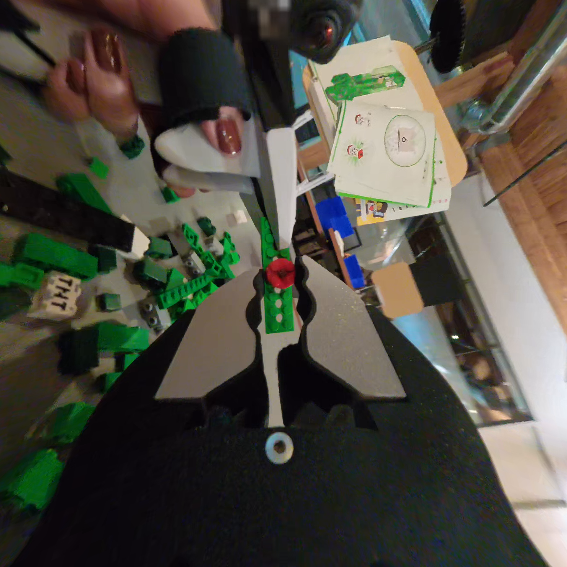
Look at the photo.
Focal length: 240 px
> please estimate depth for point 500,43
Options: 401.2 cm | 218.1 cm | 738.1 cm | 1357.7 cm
218.1 cm
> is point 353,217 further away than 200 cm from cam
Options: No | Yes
Yes
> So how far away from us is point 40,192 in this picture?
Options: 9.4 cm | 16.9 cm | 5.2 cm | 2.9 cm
9.4 cm
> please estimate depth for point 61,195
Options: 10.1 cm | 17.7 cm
10.1 cm
